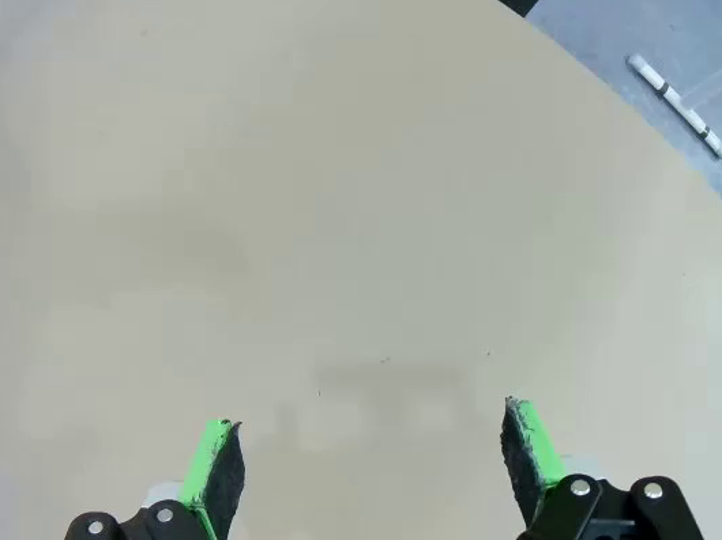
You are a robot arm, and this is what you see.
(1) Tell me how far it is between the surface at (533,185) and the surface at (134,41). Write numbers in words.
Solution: twenty-seven centimetres
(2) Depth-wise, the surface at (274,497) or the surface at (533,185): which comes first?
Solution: the surface at (274,497)
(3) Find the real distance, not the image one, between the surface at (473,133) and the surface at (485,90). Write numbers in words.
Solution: four centimetres
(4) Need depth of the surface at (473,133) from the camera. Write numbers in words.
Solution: twenty-nine centimetres
